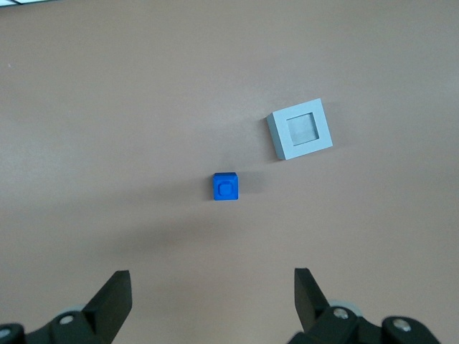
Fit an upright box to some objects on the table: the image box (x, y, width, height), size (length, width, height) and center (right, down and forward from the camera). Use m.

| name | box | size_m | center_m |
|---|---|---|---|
| blue cube block | [213, 172, 25, 29] | [0.048, 0.044, 0.075] | [-0.007, 0.026, 0.543] |

